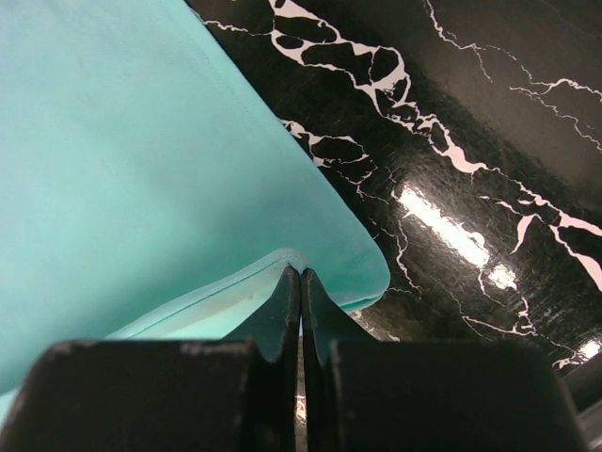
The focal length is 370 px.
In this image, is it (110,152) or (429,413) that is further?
(110,152)

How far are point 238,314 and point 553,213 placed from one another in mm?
182

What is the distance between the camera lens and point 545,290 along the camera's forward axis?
20.0cm

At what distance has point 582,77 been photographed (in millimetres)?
172

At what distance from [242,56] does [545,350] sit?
9.31 inches

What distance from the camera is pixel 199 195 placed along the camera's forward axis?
0.221 meters

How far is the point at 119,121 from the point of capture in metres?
0.219

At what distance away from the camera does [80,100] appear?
0.220m

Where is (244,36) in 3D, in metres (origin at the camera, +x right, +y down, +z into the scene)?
(-0.032, -0.103, 0.195)

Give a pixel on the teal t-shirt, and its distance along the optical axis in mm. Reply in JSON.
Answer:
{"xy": [122, 169], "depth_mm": 226}

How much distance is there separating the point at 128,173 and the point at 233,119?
0.077 meters

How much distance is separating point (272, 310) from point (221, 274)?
13.8 cm

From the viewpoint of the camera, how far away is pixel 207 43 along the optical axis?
0.199 meters

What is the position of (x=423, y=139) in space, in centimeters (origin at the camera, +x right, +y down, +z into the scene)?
(6.2, -4.7, 19.2)

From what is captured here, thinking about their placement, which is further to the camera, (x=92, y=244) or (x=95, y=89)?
(x=92, y=244)

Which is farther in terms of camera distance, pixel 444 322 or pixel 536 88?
pixel 444 322

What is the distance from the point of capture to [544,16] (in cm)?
16.9

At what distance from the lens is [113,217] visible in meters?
0.235
